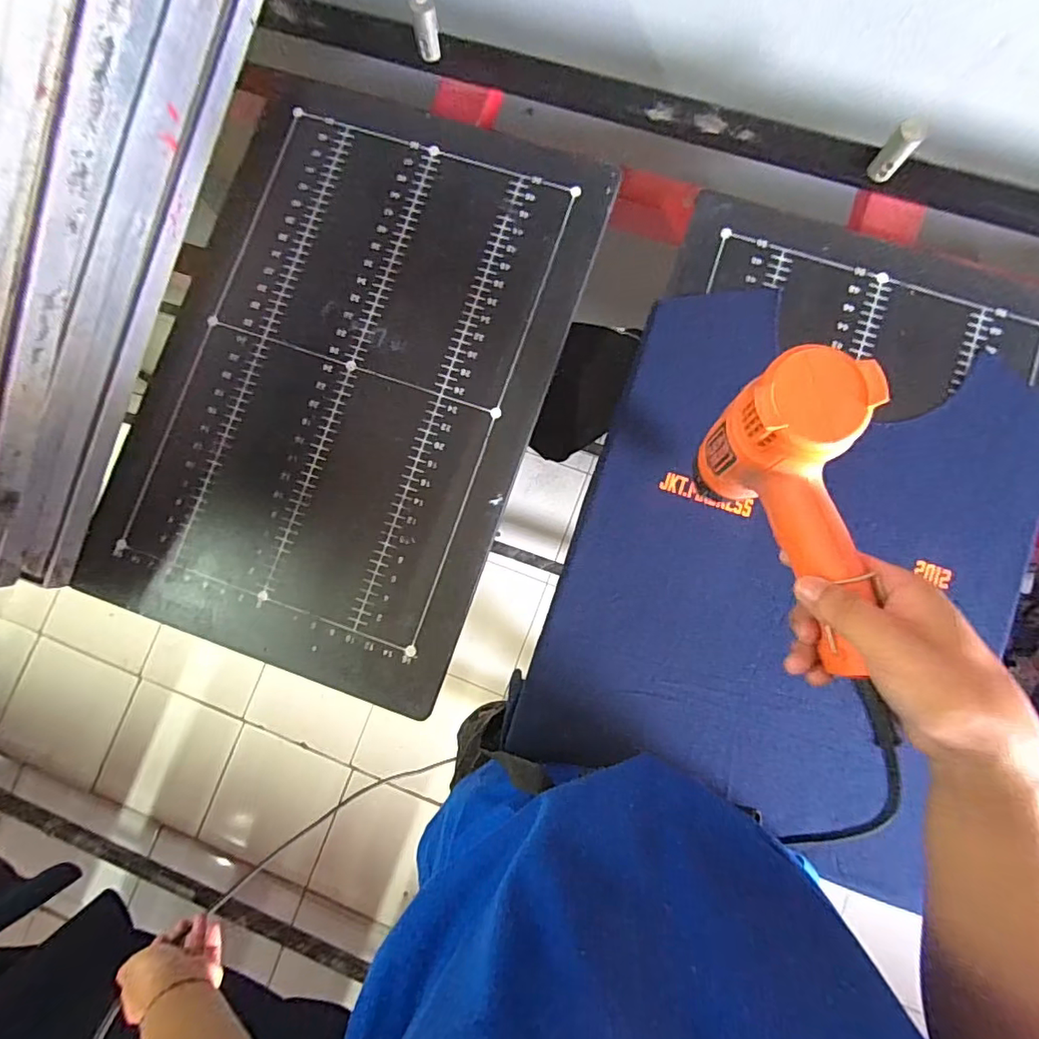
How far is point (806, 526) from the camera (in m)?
0.30
